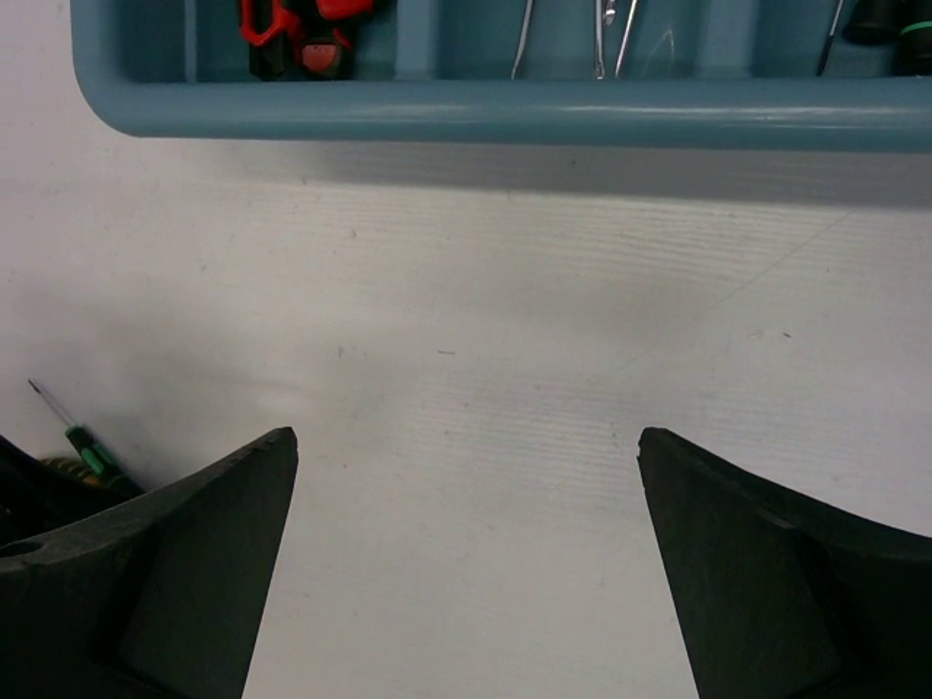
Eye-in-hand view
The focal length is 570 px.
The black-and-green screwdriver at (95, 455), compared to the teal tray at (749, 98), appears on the left side in the image.
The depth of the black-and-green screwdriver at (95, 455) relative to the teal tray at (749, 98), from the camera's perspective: farther.
